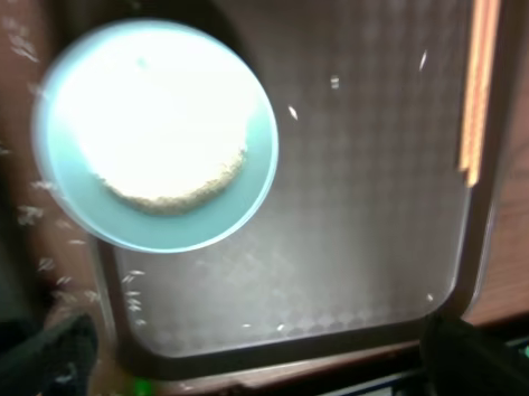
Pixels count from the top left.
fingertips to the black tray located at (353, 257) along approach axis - 16.8 cm.
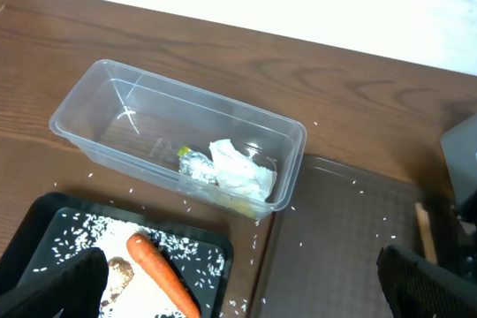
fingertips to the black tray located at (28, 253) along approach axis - 20.8 cm.
